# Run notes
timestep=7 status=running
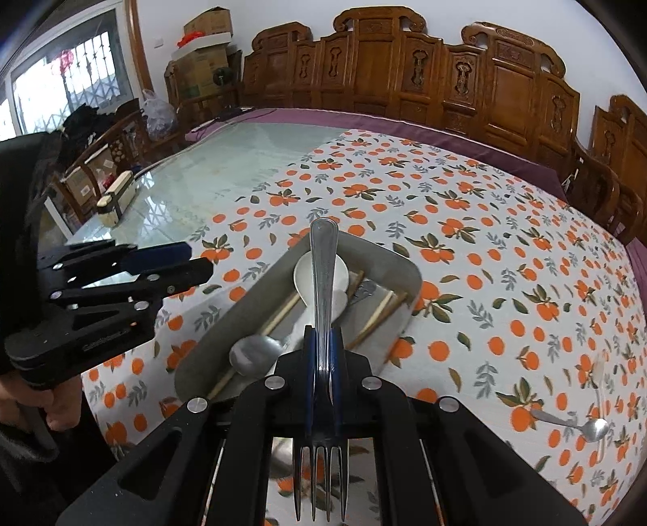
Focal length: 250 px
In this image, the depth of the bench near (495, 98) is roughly 693 millimetres.
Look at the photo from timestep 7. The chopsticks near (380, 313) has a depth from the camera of 237 millimetres.
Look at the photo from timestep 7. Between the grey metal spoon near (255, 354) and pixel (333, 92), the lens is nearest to the grey metal spoon near (255, 354).
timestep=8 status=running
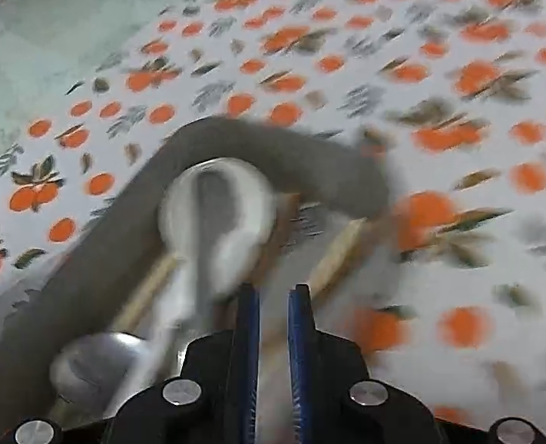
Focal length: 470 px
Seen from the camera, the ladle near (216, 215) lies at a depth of 240 millimetres.
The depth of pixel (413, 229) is 240 millimetres.
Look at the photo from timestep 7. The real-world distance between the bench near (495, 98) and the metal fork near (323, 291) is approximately 1235 millimetres.
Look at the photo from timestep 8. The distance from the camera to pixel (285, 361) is 208 millimetres.
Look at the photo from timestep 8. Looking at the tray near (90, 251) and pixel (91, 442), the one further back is the tray near (90, 251).
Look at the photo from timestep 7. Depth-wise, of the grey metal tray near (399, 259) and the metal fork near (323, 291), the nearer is the metal fork.
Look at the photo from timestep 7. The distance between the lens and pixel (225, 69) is 1195 millimetres.
